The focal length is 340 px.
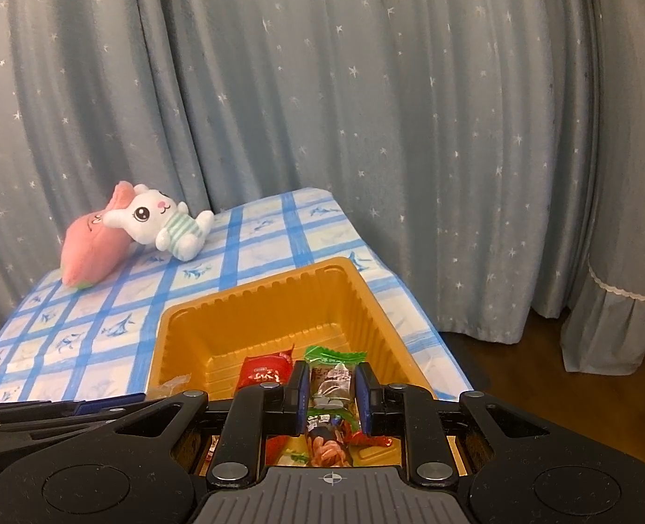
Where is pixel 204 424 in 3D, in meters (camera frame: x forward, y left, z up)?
(0.081, 0.031, -0.042)

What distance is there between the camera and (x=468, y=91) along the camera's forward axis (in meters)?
0.81

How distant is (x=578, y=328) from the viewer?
3.245ft

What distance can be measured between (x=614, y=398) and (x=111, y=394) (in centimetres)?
141.5

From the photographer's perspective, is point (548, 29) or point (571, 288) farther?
point (571, 288)

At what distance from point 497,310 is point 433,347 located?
3.138 ft

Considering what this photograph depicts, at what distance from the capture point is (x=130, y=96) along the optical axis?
1.995ft

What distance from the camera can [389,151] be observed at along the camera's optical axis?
81.7cm

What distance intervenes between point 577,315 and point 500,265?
374 mm

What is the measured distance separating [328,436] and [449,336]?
115.8cm

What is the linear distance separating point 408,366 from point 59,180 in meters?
0.91

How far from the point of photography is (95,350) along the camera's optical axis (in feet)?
1.35

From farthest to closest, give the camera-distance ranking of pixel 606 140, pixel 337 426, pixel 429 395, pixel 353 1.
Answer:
1. pixel 606 140
2. pixel 353 1
3. pixel 337 426
4. pixel 429 395

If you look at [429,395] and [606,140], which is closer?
[429,395]

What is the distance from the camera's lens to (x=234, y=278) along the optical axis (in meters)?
0.51

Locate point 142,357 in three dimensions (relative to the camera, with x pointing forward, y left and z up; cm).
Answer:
(38.8, 22.8, -11.7)

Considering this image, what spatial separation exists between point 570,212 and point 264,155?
3.245ft

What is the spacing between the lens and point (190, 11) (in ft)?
1.88

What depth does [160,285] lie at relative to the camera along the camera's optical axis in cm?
53.5

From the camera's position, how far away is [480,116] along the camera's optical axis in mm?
842

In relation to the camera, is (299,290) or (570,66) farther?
(570,66)

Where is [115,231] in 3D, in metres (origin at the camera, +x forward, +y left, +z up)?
(0.565, 0.383, 0.063)

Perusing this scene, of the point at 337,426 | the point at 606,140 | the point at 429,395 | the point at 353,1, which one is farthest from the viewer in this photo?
the point at 606,140
